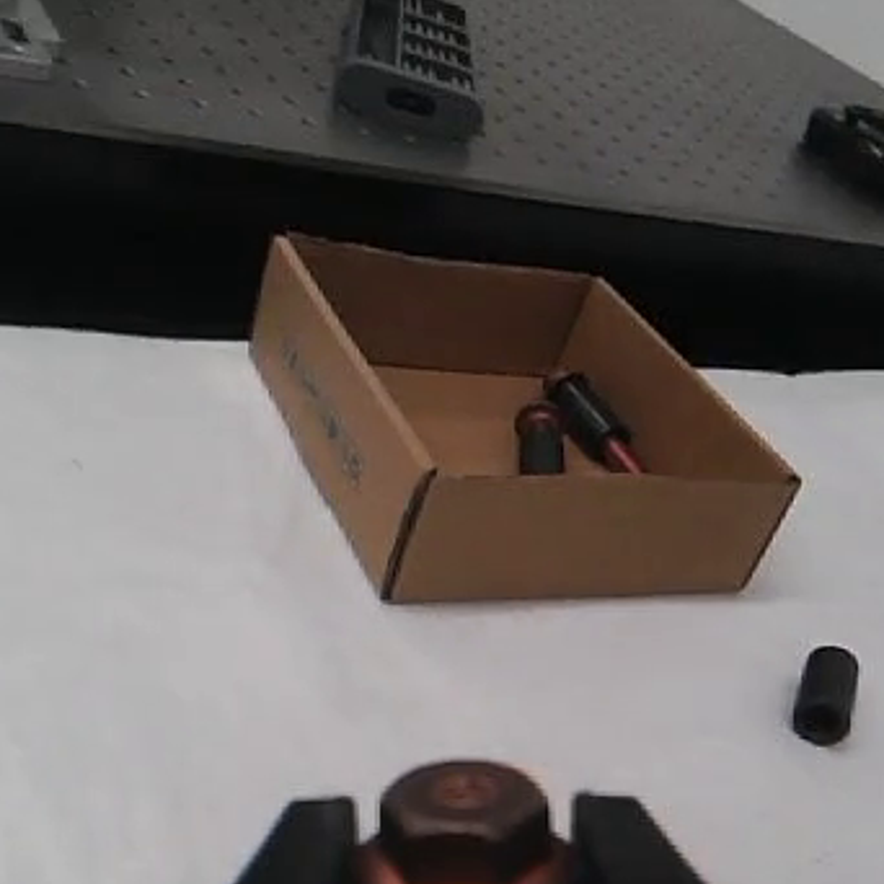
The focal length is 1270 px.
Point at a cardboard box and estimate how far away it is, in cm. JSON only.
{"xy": [401, 363], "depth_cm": 52.8}
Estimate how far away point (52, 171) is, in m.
0.491
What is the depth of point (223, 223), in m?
0.532
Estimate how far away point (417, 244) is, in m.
0.577
